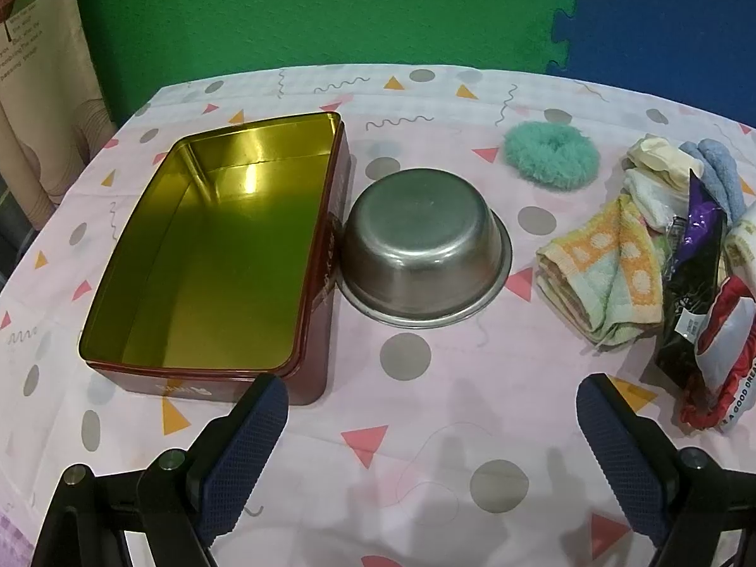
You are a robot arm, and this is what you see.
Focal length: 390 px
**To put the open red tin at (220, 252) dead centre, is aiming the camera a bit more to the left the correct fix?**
yes

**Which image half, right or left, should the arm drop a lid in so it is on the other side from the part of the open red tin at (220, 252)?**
right

